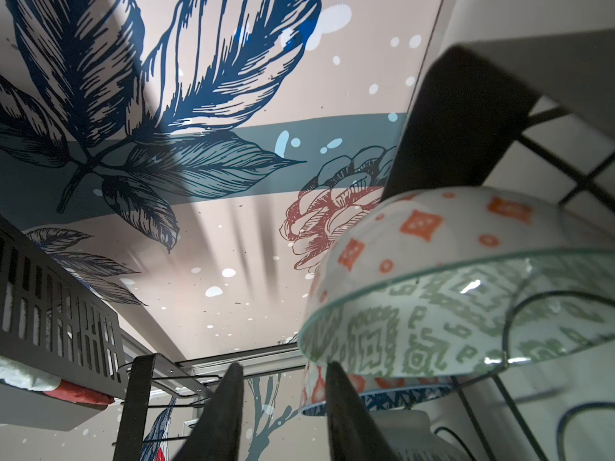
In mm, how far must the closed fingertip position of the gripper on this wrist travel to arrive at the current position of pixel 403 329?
93

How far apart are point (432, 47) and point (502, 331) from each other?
0.20 m

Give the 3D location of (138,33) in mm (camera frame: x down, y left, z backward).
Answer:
(-136, 124, -178)

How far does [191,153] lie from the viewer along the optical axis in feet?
0.83

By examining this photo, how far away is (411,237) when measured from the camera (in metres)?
0.08

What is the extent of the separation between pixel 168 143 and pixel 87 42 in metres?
0.09

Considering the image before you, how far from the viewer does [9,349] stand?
161 mm

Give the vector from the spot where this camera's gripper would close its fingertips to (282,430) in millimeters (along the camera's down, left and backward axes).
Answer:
(412, 54, -544)

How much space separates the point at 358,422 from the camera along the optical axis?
67 mm

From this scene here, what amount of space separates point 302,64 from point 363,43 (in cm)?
5.1

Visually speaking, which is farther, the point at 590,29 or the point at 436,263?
the point at 590,29

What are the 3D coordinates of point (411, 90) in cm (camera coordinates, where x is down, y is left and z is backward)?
(-12.0, -9.4, -24.6)

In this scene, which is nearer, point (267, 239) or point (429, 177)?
point (429, 177)

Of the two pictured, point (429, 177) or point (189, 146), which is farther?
point (189, 146)

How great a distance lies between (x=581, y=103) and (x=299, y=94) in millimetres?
213

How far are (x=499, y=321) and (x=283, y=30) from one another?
226mm

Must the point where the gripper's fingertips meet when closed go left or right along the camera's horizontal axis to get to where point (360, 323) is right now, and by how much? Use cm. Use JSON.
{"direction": "right", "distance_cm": 4.0}

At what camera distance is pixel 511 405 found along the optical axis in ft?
0.44

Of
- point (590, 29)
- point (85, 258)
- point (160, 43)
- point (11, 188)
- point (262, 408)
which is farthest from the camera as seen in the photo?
point (262, 408)

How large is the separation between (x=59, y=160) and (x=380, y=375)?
1.063ft

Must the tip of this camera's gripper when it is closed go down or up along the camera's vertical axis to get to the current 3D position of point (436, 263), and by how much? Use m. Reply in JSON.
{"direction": "up", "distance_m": 0.042}

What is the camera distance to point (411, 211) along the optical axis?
8.4 centimetres

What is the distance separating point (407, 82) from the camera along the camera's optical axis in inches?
9.47

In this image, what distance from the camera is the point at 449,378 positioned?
0.18m

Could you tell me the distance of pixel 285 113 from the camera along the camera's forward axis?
0.24 m

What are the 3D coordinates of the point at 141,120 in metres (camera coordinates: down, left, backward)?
(-0.093, 0.151, -0.221)

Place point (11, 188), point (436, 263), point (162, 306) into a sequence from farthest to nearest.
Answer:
point (162, 306), point (11, 188), point (436, 263)
